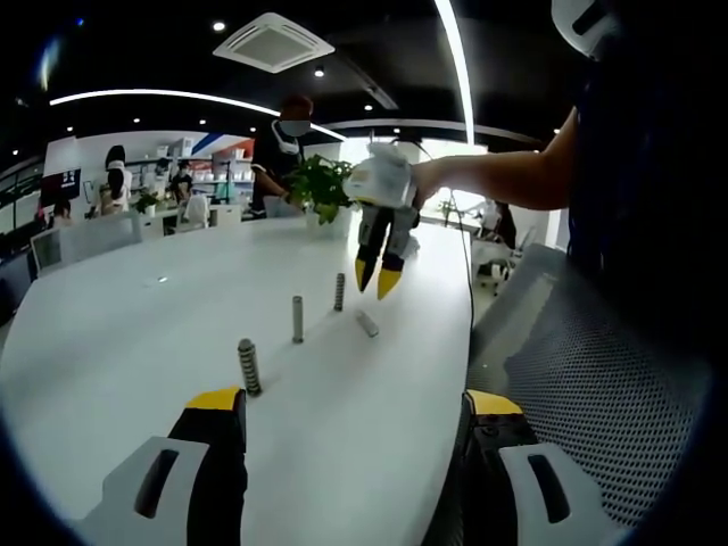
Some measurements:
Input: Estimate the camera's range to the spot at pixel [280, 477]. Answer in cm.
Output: around 12.1 cm
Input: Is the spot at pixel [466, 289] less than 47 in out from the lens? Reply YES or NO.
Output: YES
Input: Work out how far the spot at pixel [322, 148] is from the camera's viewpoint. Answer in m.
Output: around 5.297 m
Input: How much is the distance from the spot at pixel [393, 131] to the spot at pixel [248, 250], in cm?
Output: around 536.3 cm
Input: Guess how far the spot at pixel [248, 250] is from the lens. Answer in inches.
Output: around 26.6 in
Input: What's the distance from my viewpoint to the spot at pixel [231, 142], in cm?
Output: around 388.2 cm
